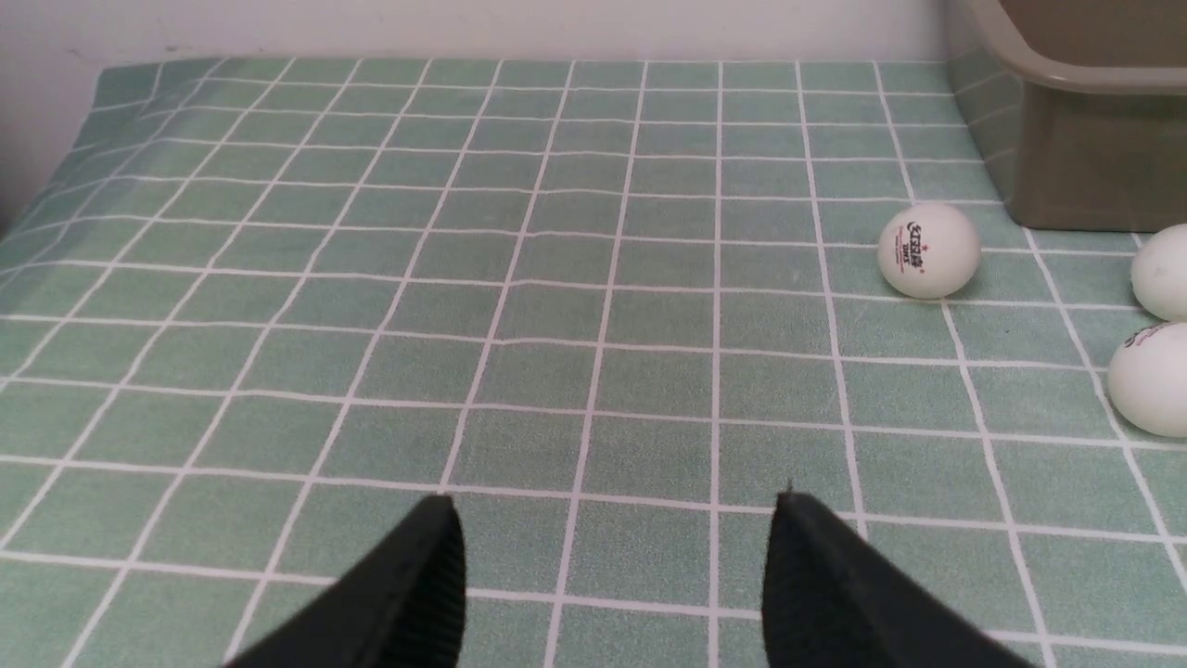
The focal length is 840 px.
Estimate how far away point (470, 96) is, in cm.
52.3
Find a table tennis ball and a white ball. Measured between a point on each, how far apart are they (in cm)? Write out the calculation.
Table tennis ball: at (1160, 261), depth ≈ 33.1 cm
White ball: at (929, 244), depth ≈ 33.9 cm
Gap across the image ≈ 8.8 cm
Depth gap = 33.9 − 33.1 = 0.8 cm
Total distance = √(gap across the image² + depth gap²) = √(8.8² + 0.8²) = 8.8 cm
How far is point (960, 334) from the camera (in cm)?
34.6
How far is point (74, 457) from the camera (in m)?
0.311
